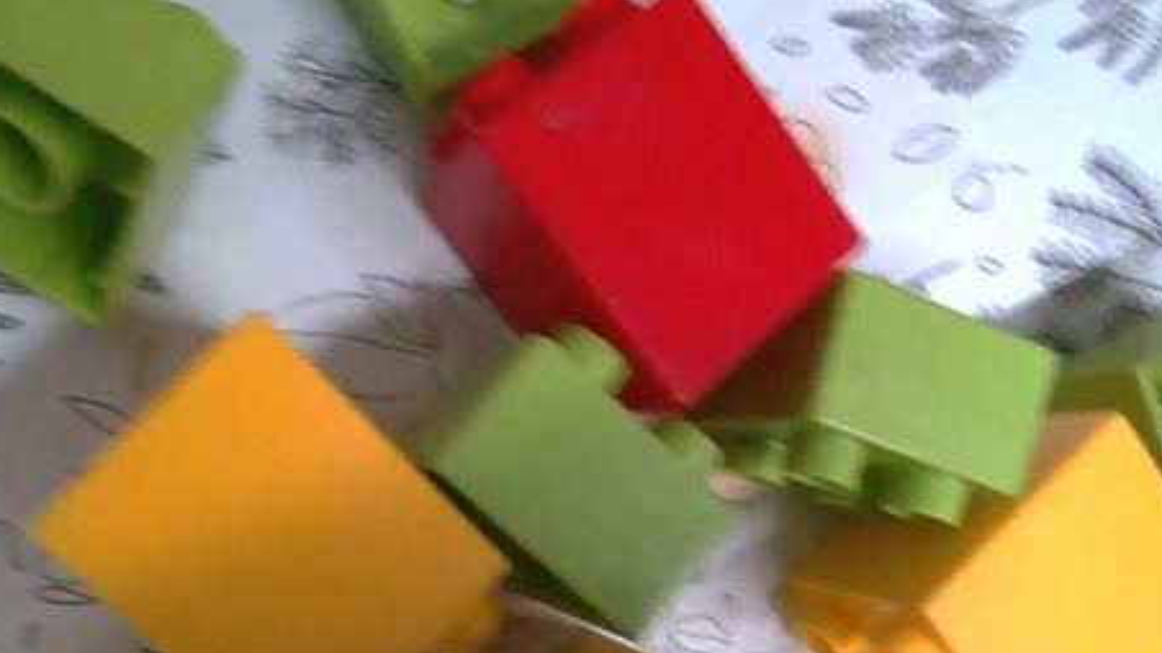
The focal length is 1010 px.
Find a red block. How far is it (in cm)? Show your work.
Pixel: (623, 188)
Endpoints: (525, 54), (744, 359)
Span in the image = √((744 − 525)² + (359 − 54)²) = 375 px
Physical span ≈ 4.4 cm
Depth = focal length × physical span / span in the image = 1010 × 4.4 / 375 = 11.9 cm
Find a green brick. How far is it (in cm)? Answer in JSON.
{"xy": [39, 98], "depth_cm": 10.1}
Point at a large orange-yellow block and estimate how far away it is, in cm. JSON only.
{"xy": [1006, 638], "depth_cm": 12.3}
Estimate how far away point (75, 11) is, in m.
0.10
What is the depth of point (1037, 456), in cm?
13.1
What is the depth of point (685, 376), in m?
0.11
